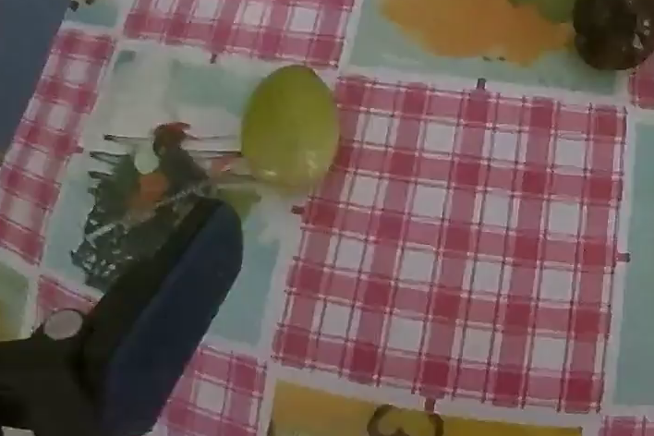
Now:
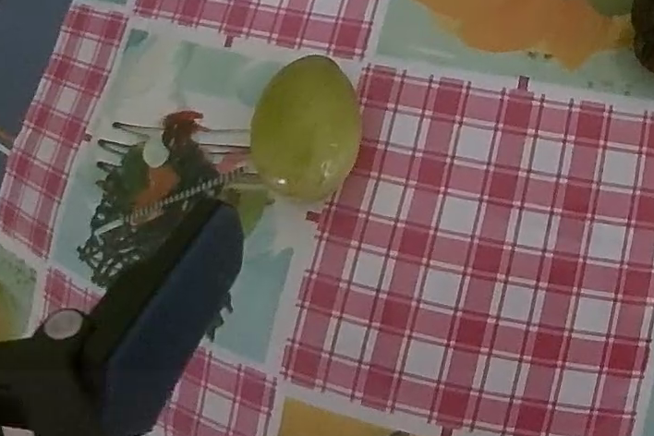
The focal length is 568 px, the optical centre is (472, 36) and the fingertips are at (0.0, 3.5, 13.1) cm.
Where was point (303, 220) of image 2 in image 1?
[289, 213]
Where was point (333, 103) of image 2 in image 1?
[316, 106]
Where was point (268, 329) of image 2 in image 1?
[259, 316]
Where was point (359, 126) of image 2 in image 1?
[337, 128]
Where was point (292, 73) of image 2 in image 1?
[277, 81]
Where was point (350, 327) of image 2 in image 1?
[335, 308]
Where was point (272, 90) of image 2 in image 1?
[258, 98]
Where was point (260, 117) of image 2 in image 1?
[250, 122]
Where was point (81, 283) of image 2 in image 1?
[75, 286]
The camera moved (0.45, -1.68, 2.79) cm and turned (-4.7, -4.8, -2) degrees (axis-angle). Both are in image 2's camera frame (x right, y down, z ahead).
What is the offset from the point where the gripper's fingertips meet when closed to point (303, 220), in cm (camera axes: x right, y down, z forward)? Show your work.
Same point in image 1: (289, 213)
Lens distortion: large, but it mostly cancels out here
Without the rotation = (289, 213) rotated by (4.7, 4.8, 2) degrees = (339, 154)
Parallax in y = 154 - 220 = -66 px
Pixels from centre = 154 - 36 = 118 px
Depth = (focal length * move down - pixels from centre * move ahead) / parallax = (568 * (-1.68) - 118 * 2.79) / (-66) = (-954.24 - 329.22) / (-66) = -1283.46 / (-66) = 19.4 cm
Right of the camera ~ -6.2 cm
Down from the camera ~ 6.7 cm
From the fingertips = (right, down, depth) - fingertips = (-6.2, 6.7, 19.4) - (0.0, 3.5, 13.1) = (-6.2, 3.2, 6.3) cm
Between the fingers? no
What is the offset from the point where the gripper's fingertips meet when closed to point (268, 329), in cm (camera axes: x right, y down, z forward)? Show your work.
Same point in image 1: (259, 316)
Lens distortion: large, but it mostly cancels out here
Without the rotation = (259, 316) rotated by (4.7, 4.8, 2) degrees = (310, 247)
Parallax in y = 247 - 329 = -82 px
Pixels from centre = 247 - 36 = 211 px
Depth = (focal length * move down - pixels from centre * move ahead) / parallax = (568 * (-1.68) - 211 * 2.79) / (-82) = (-954.24 - 588.69) / (-82) = -1542.93 / (-82) = 18.8 cm
Right of the camera ~ -7.9 cm
Down from the camera ~ 11.3 cm
From the fingertips = (right, down, depth) - fingertips = (-7.9, 11.3, 18.8) - (0.0, 3.5, 13.1) = (-7.9, 7.8, 5.7) cm
Between the fingers? no
